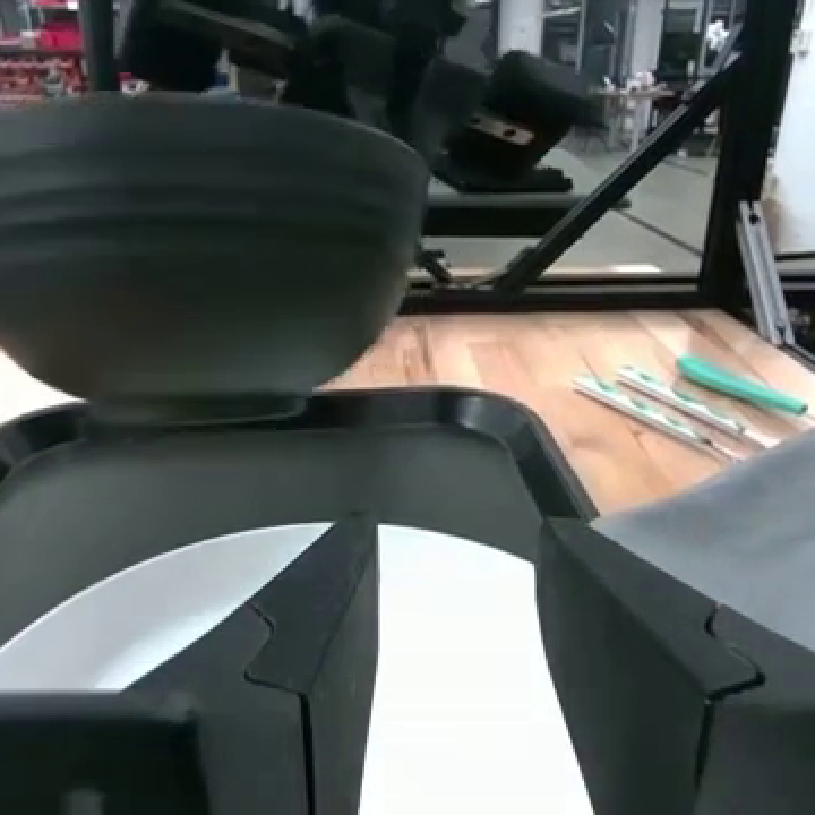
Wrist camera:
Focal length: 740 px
Query: Robot, is the plate at [431, 657] under 9 centimetres from your finger tips? Reply YES or NO.
Result: NO
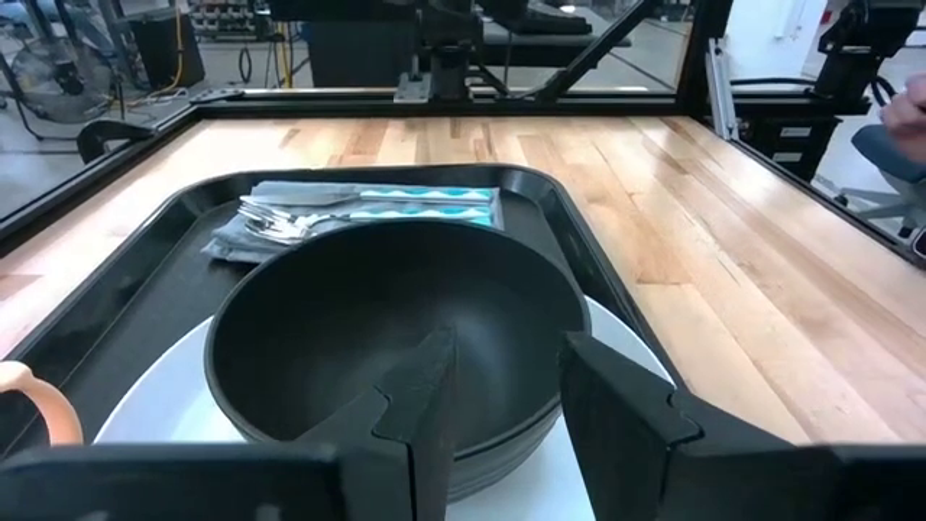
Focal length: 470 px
Query: Robot, is the bowl at [378, 333] under 7 centimetres from your finger tips? Reply YES or NO.
Result: NO
